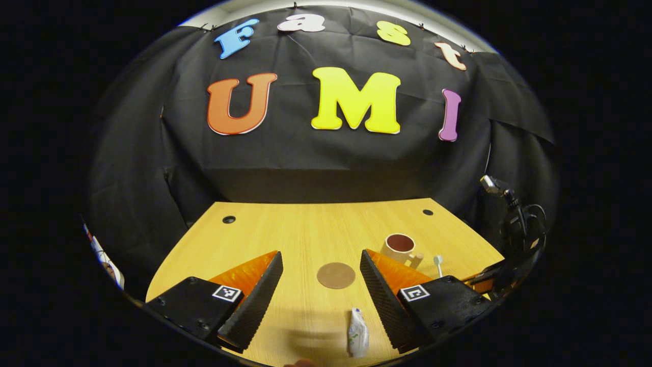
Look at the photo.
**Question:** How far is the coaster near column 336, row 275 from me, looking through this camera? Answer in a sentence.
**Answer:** From where the picture was taken, the coaster near column 336, row 275 is about 324 millimeters away.

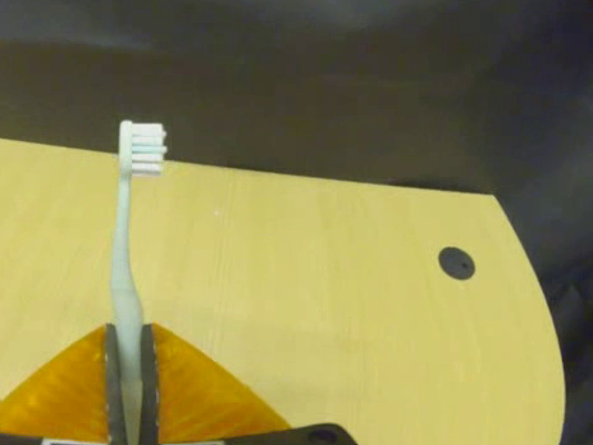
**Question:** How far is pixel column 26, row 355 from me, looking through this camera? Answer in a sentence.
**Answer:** From where the picture was taken, pixel column 26, row 355 is about 266 millimeters away.

